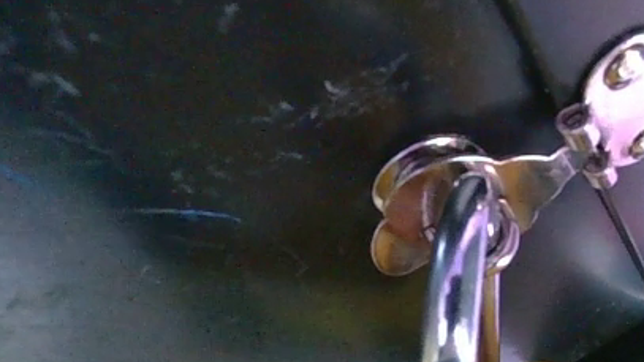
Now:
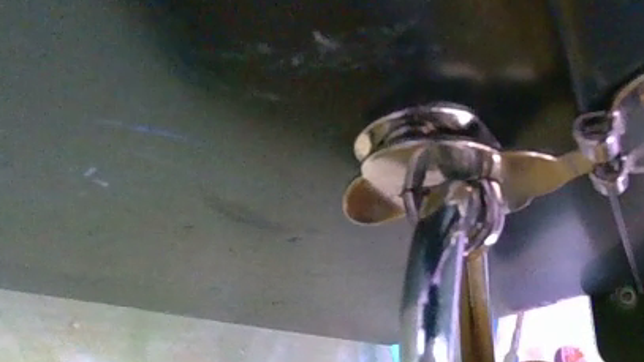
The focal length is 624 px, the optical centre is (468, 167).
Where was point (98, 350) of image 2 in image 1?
out of view
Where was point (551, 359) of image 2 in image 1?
out of view
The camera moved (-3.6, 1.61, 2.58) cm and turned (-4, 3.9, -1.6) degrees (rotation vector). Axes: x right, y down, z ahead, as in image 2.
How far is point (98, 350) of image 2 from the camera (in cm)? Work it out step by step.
Same point in image 1: out of view, so can't triangulate
Depth ≈ 12.7 cm
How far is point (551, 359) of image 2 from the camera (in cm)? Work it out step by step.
Same point in image 1: out of view, so can't triangulate
Depth ≈ 63.0 cm
